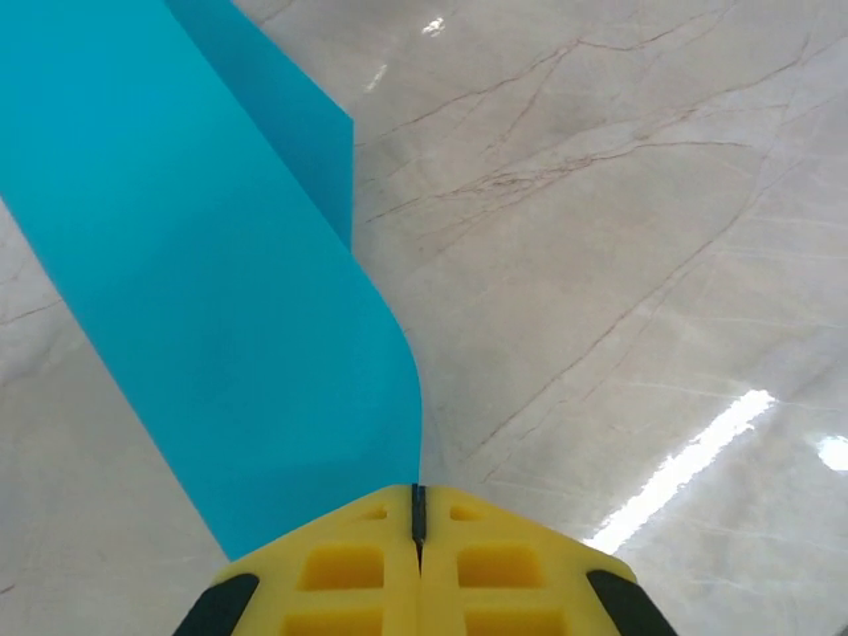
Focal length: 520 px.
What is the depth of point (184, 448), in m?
0.113
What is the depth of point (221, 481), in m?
0.111
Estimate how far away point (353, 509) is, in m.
0.080
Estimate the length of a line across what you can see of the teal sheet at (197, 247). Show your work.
Physical size ≈ 8.4 cm
Edges: (78, 319), (350, 156)
Size in pixels = sqrt((350 - 78)^2 + (319 - 156)^2) = 317 px
